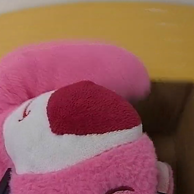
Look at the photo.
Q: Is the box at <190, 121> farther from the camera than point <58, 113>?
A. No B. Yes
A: B. Yes
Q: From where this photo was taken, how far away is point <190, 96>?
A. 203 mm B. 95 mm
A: A. 203 mm
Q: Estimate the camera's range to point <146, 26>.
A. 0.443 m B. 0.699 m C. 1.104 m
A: A. 0.443 m
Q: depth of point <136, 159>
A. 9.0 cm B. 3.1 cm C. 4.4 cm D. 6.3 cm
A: A. 9.0 cm
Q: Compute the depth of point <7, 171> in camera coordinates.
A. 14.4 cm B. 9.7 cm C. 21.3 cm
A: B. 9.7 cm
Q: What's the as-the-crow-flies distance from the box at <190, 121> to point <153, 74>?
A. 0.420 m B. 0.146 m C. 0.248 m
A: B. 0.146 m
